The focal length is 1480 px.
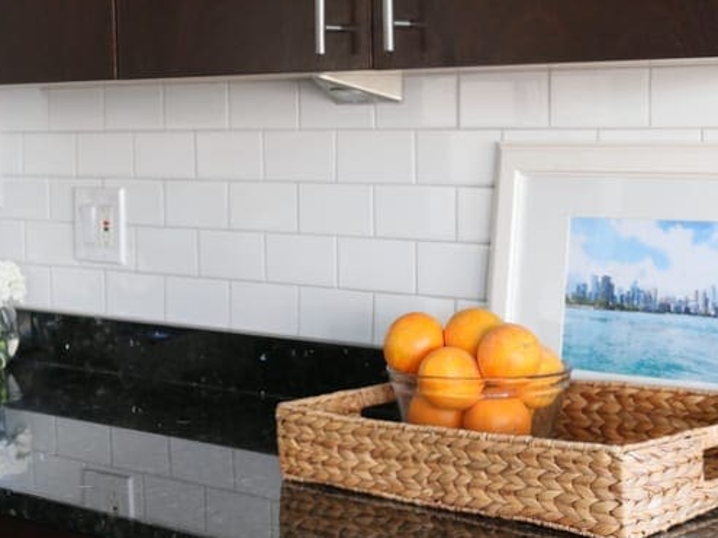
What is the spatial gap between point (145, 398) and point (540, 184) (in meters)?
0.84

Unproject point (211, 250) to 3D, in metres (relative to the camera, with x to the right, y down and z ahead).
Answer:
(-0.26, -0.03, 2.60)

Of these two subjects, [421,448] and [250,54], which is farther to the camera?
[250,54]

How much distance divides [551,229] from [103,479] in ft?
2.33

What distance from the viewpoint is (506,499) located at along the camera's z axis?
1669 millimetres

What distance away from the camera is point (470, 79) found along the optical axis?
2189mm

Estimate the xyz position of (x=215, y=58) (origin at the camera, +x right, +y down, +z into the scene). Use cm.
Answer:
(-20, -30, 208)

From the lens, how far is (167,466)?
2046 millimetres

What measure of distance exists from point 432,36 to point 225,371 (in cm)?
94

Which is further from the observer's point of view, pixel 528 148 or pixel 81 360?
pixel 81 360

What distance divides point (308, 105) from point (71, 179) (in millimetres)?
626

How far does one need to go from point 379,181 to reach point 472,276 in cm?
23

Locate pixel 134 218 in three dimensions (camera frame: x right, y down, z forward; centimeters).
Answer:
(-41, -9, 272)

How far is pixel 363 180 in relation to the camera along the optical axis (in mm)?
2356

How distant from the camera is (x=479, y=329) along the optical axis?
1.87m

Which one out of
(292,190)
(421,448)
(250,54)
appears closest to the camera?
(421,448)

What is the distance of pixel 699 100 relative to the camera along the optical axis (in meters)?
1.95

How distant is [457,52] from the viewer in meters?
1.81

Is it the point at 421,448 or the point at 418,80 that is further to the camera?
the point at 418,80

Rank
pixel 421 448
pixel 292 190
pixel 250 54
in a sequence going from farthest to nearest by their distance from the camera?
pixel 292 190 → pixel 250 54 → pixel 421 448

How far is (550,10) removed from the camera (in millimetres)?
1720

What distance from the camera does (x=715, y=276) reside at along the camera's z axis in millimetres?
1937

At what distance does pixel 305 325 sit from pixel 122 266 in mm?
469
